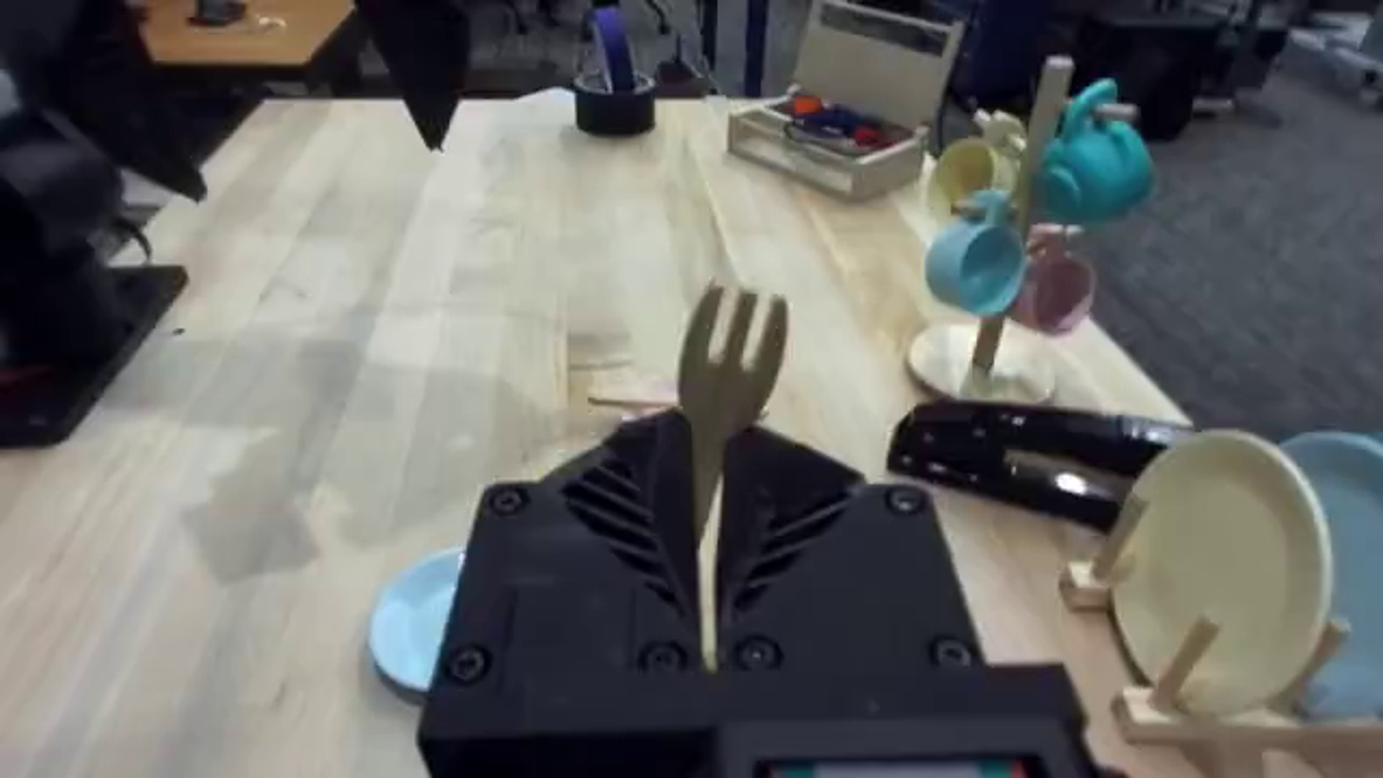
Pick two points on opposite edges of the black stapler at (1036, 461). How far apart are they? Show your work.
Actual size ≈ 5.8 cm
Opposite edges: (1030, 507), (1044, 409)
Apparent size = √((1044 - 1030)² + (507 - 409)²) = 99 px
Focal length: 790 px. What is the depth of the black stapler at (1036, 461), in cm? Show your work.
Distance from the camera = focal length · actual size / apparent size = 790 · 5.8 / 99 = 46.3 cm
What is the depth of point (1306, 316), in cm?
232.0
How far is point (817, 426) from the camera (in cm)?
50.0
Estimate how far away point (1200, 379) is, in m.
2.060
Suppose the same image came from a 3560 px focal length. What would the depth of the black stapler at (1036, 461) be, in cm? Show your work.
Distance from the camera = focal length · actual size / apparent size = 3560 · 5.8 / 99 = 208.6 cm
